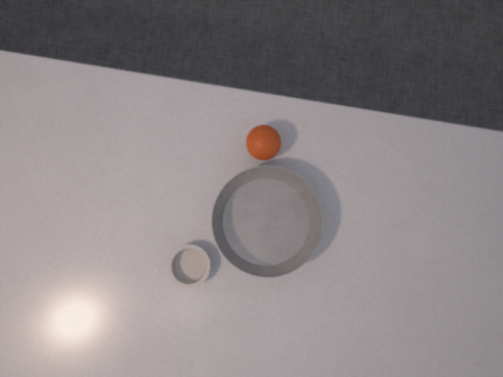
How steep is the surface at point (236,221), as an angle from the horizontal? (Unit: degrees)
0°

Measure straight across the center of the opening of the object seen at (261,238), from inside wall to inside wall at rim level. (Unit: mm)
126 mm

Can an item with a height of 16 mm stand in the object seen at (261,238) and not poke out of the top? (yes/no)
yes

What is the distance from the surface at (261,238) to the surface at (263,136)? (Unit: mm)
123 mm

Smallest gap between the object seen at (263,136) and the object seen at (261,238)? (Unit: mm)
10 mm

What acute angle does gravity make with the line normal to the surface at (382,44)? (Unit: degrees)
0°

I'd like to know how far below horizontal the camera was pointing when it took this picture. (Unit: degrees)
83°

